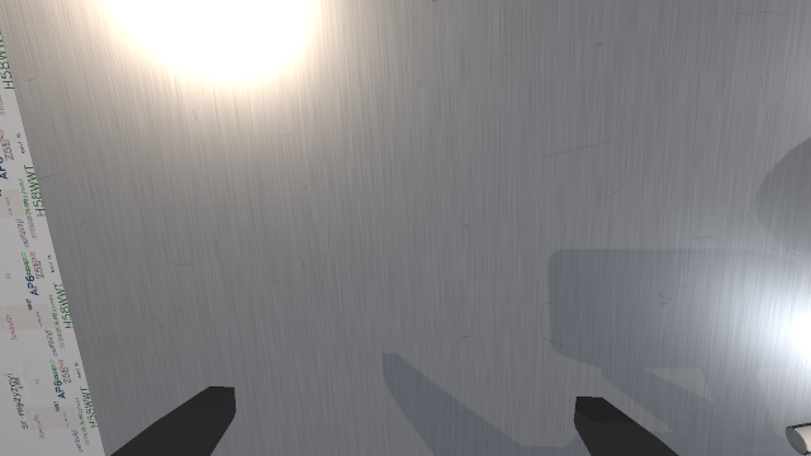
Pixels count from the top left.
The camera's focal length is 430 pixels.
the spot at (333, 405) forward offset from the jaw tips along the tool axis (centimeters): 7.1
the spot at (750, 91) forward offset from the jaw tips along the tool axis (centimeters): 6.8
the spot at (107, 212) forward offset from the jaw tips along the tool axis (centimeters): 6.9
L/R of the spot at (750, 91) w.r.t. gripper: right
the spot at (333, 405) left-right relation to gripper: left
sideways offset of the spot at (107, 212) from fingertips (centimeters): left 11.1
